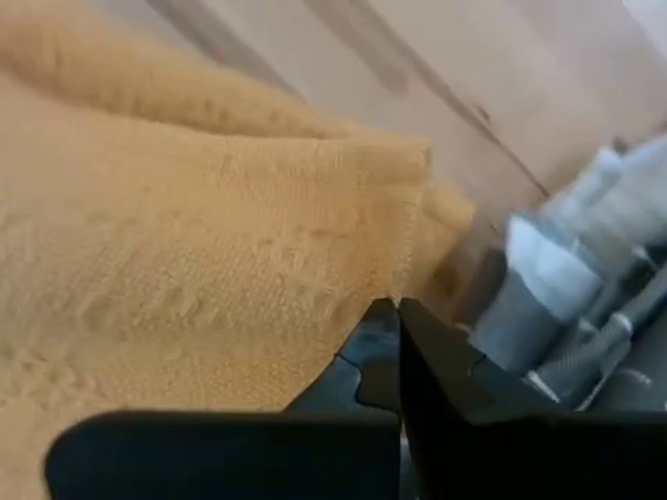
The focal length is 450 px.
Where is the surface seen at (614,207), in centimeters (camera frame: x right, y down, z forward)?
(10.1, -1.5, 15.4)

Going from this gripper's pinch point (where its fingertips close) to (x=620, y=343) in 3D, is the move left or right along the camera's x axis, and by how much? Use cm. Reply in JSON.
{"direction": "right", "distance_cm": 6.8}

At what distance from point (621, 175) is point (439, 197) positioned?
0.068 meters

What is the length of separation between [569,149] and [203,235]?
0.498ft

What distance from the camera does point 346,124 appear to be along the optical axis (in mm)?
159

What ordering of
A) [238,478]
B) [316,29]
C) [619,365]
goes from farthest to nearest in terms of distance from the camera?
[316,29] → [619,365] → [238,478]

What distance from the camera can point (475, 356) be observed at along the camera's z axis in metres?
0.074

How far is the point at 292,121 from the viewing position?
152mm

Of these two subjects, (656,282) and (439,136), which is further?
(439,136)

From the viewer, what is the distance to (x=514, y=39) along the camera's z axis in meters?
0.178

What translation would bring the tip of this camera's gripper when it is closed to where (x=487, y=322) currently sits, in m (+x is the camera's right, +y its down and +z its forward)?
(0.032, 0.004, 0.031)

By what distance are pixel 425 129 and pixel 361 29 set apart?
4.4cm

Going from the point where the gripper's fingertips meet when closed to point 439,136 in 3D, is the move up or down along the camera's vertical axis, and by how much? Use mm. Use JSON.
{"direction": "up", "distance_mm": 63}

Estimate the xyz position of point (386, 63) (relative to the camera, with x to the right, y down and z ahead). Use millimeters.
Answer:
(20, -70, 168)

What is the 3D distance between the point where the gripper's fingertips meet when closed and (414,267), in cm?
6.5

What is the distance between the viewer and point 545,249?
0.144 m

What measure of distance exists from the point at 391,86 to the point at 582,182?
8.4 centimetres

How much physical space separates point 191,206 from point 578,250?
5.08 inches

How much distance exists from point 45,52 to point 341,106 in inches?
3.69

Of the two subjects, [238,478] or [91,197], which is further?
[91,197]

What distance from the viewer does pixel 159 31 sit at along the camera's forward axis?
15.2 cm

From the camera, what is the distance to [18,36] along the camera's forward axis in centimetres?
13.7

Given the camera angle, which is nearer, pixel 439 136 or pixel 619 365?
pixel 619 365

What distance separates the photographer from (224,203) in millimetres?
147

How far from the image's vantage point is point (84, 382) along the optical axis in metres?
0.140

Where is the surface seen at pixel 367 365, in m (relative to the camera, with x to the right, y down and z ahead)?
(0.005, 0.018, 0.071)

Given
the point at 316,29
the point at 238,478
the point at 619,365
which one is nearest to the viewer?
the point at 238,478
